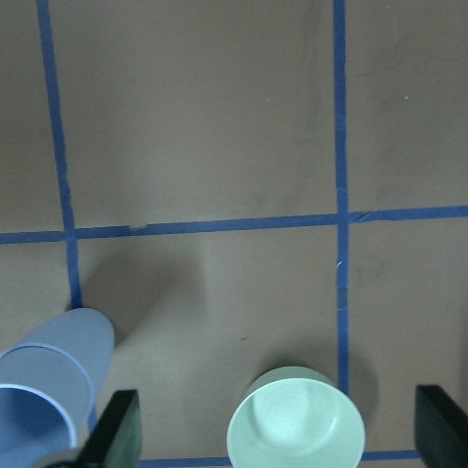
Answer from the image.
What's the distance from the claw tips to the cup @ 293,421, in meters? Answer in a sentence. The gap from the gripper tips to the cup @ 293,421 is around 0.306m.
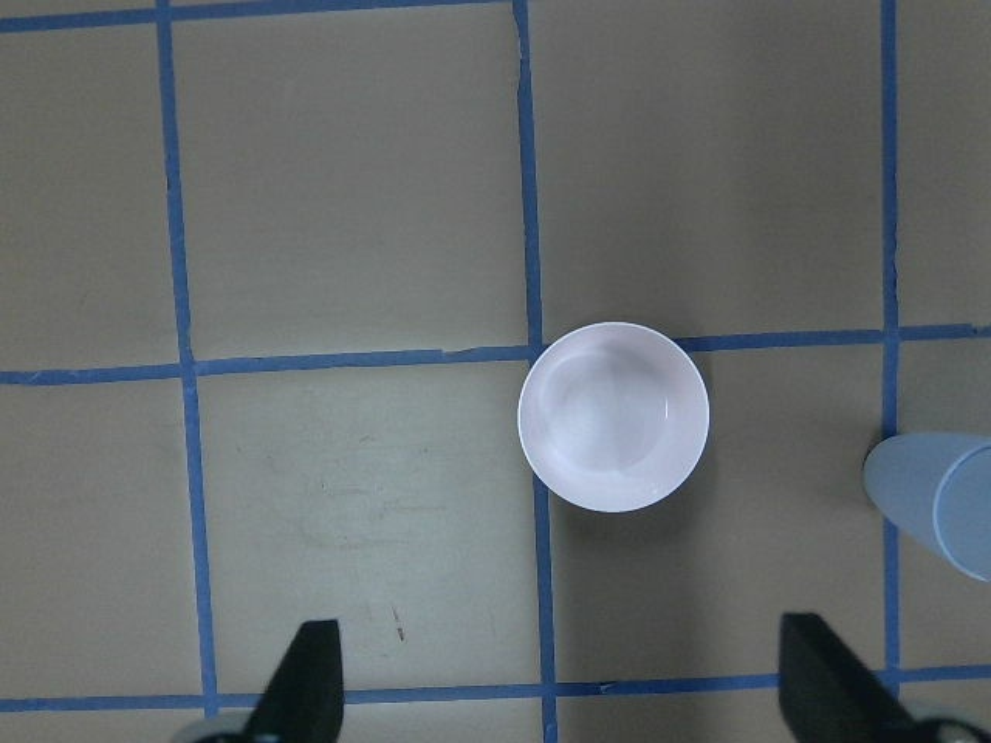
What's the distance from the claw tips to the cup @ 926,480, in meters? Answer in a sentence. The gap from the gripper tips to the cup @ 926,480 is around 0.330m.
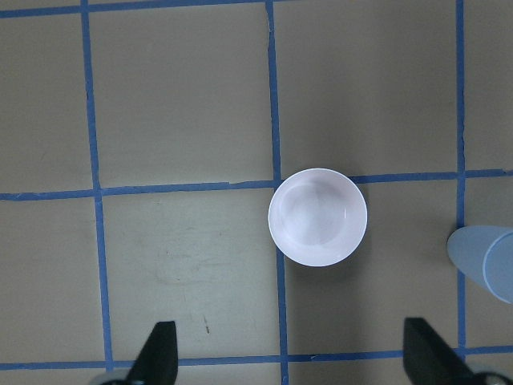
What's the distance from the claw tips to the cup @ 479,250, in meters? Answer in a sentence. The gap from the gripper tips to the cup @ 479,250 is around 0.329m.
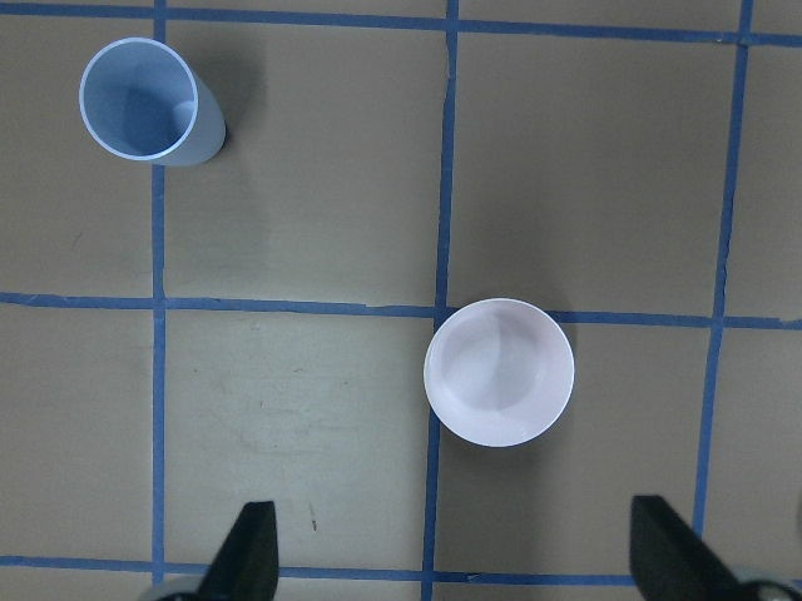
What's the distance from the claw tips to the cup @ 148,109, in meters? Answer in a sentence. The gap from the gripper tips to the cup @ 148,109 is around 0.434m.
